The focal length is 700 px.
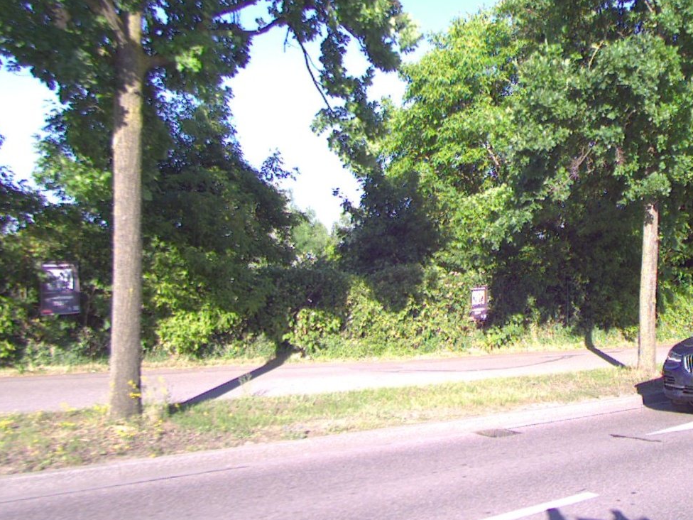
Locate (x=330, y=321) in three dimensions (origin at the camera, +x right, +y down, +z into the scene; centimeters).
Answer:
(-31, 127, 1518)

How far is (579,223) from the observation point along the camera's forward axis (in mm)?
18154

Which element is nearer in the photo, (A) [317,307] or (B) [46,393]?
(B) [46,393]

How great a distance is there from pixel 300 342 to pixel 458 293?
4.57 metres

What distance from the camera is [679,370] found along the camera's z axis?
9.53m

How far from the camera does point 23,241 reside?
12120 mm

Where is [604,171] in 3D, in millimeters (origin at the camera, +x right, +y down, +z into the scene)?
(6120, -2025, 16254)

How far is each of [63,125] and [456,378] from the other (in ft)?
23.9

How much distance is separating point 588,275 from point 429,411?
1240 centimetres

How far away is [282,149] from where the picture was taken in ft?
52.5

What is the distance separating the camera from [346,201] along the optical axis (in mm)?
19986

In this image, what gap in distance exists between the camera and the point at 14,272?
14.6 meters

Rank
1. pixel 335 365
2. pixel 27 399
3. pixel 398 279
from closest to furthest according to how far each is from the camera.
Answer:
pixel 27 399
pixel 335 365
pixel 398 279

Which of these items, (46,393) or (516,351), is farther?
(516,351)

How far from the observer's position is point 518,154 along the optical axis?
11641 millimetres

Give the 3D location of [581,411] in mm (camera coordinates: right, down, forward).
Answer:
(3394, 2108, 9781)

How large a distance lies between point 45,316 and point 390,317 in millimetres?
7074

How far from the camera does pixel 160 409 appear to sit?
26.4 feet

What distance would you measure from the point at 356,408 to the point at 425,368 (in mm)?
4912

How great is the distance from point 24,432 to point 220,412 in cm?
203

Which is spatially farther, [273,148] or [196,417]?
[273,148]

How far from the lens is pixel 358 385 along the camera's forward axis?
36.9 ft

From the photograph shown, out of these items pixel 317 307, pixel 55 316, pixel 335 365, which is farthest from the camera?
pixel 317 307
